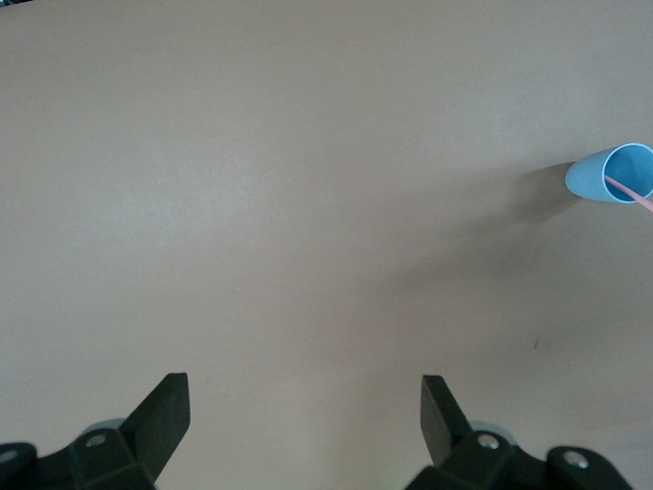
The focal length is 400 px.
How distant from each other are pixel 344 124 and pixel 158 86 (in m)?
0.29

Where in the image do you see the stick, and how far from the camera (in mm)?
(631, 193), 519 mm

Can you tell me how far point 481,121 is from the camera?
0.60 metres

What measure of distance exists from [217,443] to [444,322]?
43.3 centimetres

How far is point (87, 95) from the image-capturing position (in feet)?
1.96

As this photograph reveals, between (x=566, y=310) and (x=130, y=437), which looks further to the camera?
(x=566, y=310)

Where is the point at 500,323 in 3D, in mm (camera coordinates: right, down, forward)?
(279, 120, 643)

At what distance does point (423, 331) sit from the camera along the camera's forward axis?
64.5cm

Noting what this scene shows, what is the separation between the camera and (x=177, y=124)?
23.78 inches

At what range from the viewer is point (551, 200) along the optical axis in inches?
24.35

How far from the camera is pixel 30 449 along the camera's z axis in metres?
0.10

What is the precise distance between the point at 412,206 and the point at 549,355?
0.34 m

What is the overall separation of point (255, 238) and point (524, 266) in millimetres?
433

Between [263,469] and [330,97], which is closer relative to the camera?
[330,97]

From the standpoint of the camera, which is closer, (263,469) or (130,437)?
(130,437)

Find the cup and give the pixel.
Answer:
(610, 177)

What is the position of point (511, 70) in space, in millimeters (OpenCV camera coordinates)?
(276, -271, 595)

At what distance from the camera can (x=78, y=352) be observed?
2.126 feet

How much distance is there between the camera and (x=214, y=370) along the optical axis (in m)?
0.65
